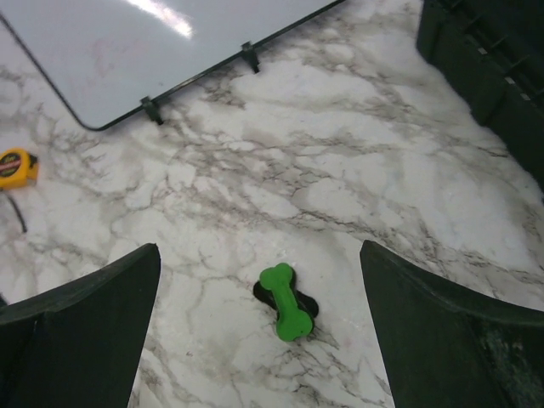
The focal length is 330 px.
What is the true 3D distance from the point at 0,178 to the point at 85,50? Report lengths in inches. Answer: Roughly 8.5 in.
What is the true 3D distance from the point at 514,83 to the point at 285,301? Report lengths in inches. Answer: Roughly 10.8 in.
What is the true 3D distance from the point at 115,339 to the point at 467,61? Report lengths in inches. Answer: Roughly 15.1 in.
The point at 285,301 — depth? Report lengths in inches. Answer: Roughly 12.7 in.
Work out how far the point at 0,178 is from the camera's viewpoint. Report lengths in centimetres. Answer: Roughly 45.7 cm.
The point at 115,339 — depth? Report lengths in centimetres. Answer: Roughly 10.5 cm.
